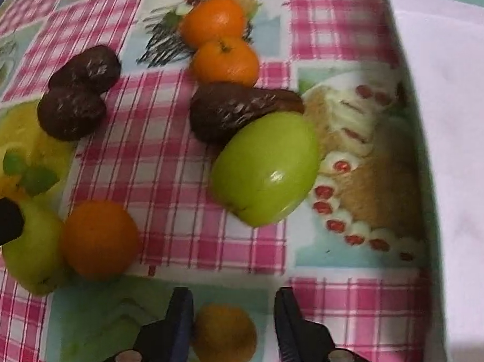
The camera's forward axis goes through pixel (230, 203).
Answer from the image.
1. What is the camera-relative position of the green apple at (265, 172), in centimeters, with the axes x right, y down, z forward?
(1.3, -1.5, 12.0)
